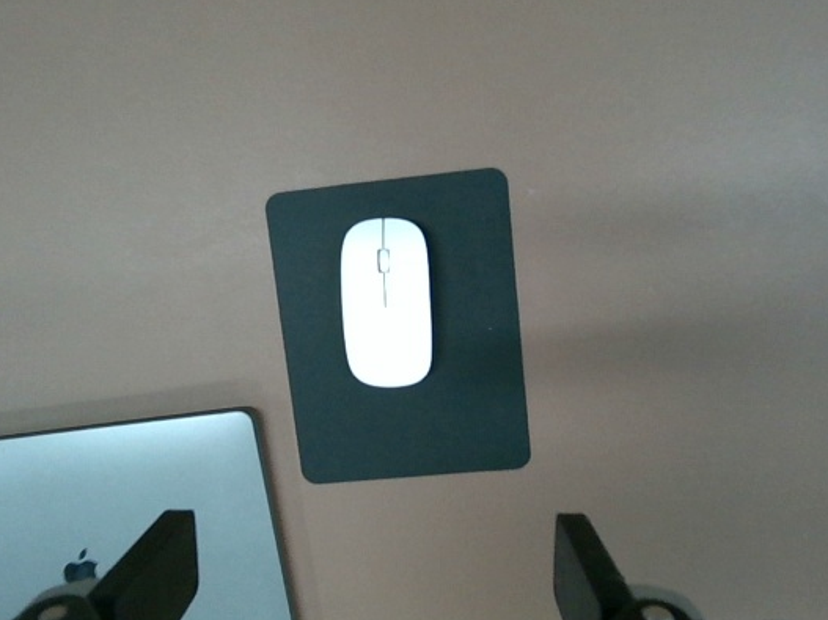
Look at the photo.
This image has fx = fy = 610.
fingertip-to-mouse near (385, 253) distance:
10.0 inches
the laptop left/right of gripper:
left
fingers to the laptop forward along the approach axis:
10.9 inches
